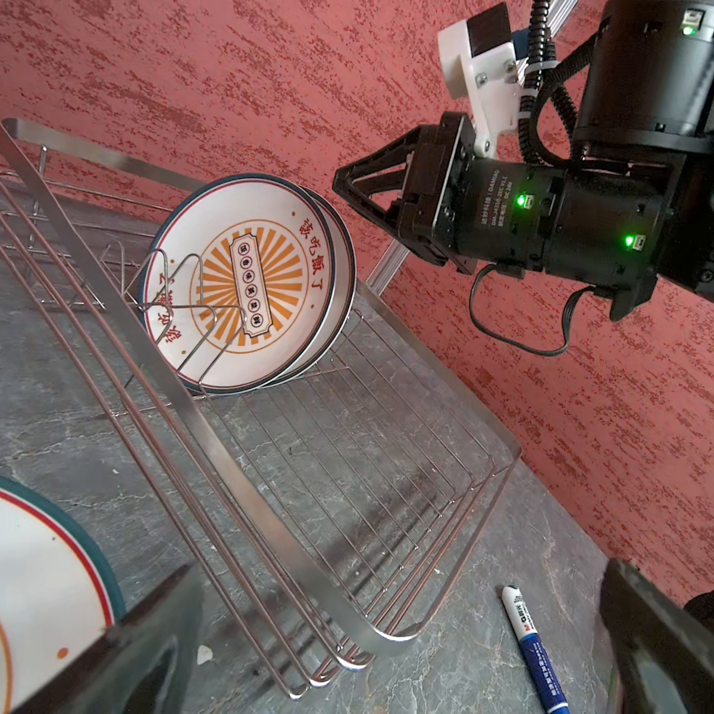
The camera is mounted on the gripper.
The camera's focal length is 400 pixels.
Question: In the picture, would the blue marker seen at (535, 653) be moved right or left to get to the dish rack seen at (329, 482)?
a: right
b: left
Answer: b

Question: Should the gripper be moved down or up in the picture so that it moves away from the blue marker seen at (535, 653)?
a: up
b: down
Answer: a

Question: If you start at the dish rack seen at (329, 482) and move toward the blue marker seen at (535, 653) in the picture, do you go down or up?
a: up
b: down
Answer: b

Question: After the gripper moves 80 mm in its pointing direction, are the fingertips short of the point level with the blue marker seen at (535, 653)?
a: No
b: Yes
Answer: b

